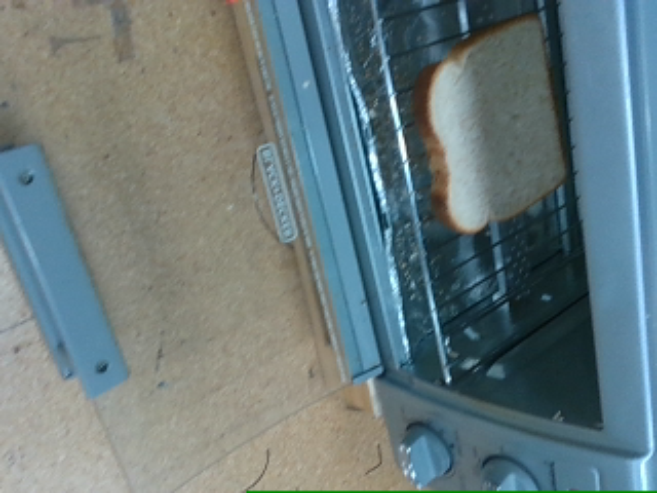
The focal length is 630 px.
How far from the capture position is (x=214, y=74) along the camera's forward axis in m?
0.405

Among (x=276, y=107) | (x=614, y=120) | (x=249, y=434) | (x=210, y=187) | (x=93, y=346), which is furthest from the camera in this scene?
(x=249, y=434)

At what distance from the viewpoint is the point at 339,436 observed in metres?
0.522

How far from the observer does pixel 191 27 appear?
39.2cm

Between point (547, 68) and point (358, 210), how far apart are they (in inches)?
5.40

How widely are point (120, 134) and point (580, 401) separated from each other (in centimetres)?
30.7

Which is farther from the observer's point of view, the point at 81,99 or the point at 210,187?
the point at 210,187

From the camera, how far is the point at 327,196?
15.25 inches

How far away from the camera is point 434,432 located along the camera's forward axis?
0.405 meters

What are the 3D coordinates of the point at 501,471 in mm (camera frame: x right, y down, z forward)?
(94, 130, 361)

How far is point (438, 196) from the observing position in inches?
13.50

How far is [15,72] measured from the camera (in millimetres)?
342

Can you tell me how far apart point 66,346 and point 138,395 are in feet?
0.350

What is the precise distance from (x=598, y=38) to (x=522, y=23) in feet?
0.352

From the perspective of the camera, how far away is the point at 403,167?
34.0 cm

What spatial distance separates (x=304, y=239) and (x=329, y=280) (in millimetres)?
33

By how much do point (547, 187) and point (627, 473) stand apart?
0.164 meters

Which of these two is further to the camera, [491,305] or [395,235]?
[491,305]

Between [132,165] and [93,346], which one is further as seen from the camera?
[132,165]

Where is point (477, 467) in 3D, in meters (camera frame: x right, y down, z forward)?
(0.085, 0.137, 0.387)

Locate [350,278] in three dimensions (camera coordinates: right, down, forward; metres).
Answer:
(0.008, 0.022, 0.407)

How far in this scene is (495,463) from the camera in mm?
368

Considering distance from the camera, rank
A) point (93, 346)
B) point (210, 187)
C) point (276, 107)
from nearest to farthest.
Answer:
point (93, 346) → point (276, 107) → point (210, 187)
